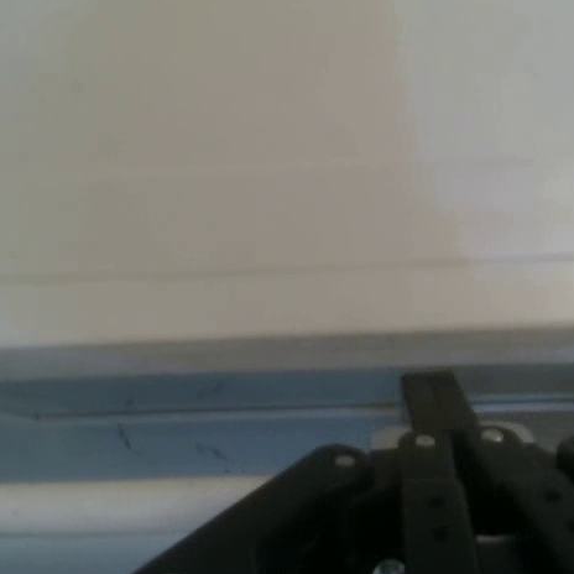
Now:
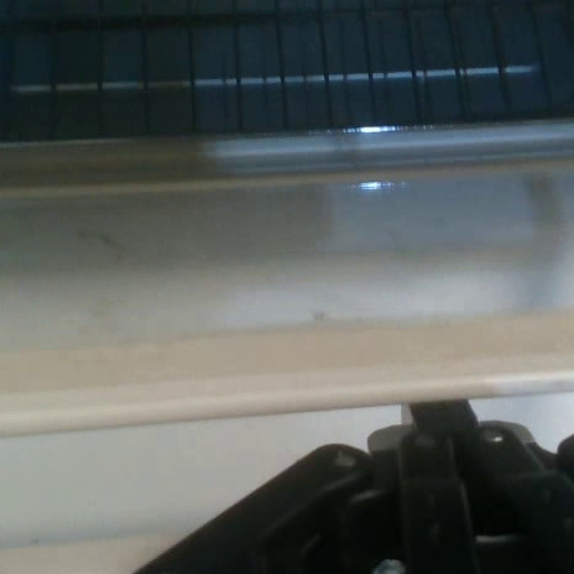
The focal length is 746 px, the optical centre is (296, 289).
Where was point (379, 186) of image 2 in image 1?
hidden
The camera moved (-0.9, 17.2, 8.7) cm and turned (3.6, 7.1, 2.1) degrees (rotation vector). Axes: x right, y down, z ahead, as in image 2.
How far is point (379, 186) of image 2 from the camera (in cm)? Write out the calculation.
Same point in image 1: hidden, so can't triangulate
Depth by eye ≈ 40.1 cm
